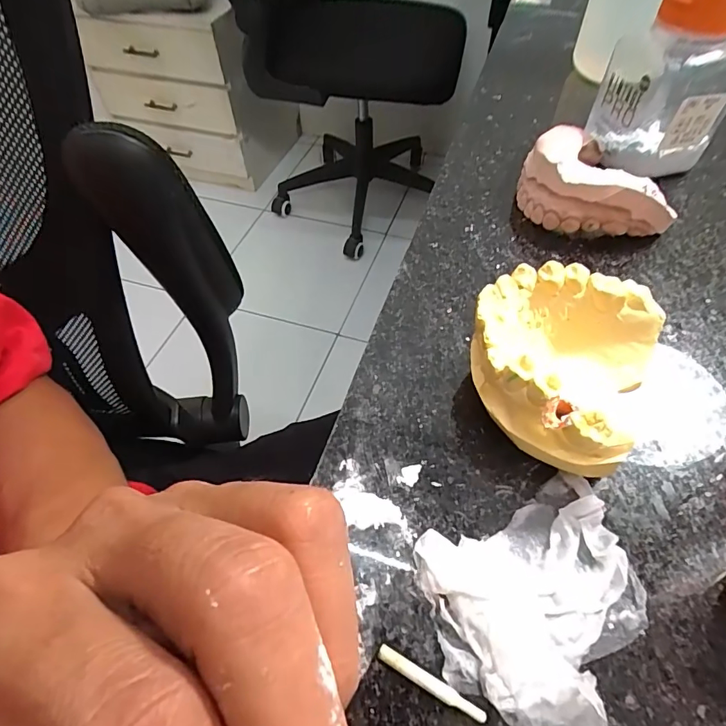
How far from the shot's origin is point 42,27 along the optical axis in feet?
0.956

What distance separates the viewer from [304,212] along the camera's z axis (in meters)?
1.511

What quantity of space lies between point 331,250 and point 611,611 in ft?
4.888

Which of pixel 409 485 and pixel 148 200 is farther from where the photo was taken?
pixel 148 200

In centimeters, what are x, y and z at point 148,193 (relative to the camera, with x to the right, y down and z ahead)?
(-13.6, -10.7, 29.2)

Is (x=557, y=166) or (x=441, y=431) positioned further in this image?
(x=557, y=166)

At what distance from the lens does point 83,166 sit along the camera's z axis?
0.925 feet

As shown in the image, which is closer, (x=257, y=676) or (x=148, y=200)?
(x=257, y=676)

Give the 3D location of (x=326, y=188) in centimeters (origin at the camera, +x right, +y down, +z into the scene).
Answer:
(-11.8, -55.7, 147.3)

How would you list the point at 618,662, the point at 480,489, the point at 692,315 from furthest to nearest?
the point at 692,315
the point at 480,489
the point at 618,662

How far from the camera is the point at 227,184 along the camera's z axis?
161.8cm

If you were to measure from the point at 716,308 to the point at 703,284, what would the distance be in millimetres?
12

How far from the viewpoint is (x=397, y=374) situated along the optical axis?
0.154 m

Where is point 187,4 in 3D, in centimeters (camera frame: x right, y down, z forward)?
(-56.9, -115.9, 149.4)

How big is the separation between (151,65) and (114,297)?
1439mm

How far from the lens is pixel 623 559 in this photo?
114mm

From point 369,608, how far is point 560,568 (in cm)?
4.9

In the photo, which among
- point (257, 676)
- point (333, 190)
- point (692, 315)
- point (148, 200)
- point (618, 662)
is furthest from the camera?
point (333, 190)

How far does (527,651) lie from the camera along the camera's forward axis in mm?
107

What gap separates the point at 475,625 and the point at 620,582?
0.123 ft

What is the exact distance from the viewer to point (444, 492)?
0.429ft

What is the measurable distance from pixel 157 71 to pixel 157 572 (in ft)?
5.856

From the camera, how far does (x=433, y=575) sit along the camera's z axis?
116 millimetres
